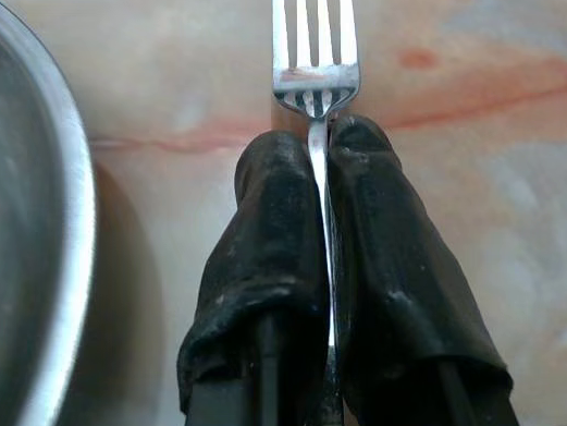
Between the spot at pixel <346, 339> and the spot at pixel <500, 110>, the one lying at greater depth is the spot at pixel <500, 110>.
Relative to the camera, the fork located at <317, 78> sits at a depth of 12 cm.
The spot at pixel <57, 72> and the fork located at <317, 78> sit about 6 cm from each other.
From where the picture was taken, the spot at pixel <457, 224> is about 11 cm away.
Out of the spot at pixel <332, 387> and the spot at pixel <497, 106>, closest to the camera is the spot at pixel <332, 387>.
